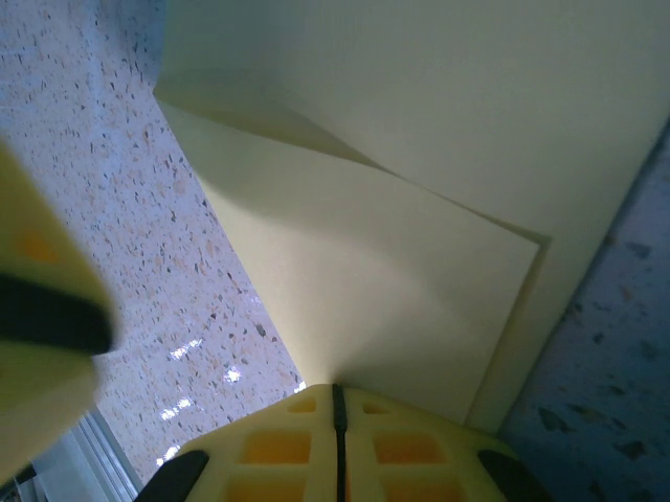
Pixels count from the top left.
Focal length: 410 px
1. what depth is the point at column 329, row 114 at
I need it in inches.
Approx. 2.9 in
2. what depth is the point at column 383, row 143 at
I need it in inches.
Approx. 2.7 in
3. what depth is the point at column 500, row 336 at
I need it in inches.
Approx. 2.5 in
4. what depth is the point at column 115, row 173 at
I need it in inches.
Approx. 5.7 in
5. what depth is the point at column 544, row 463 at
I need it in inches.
Approx. 2.5 in
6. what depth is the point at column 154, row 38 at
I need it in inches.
Approx. 4.2 in
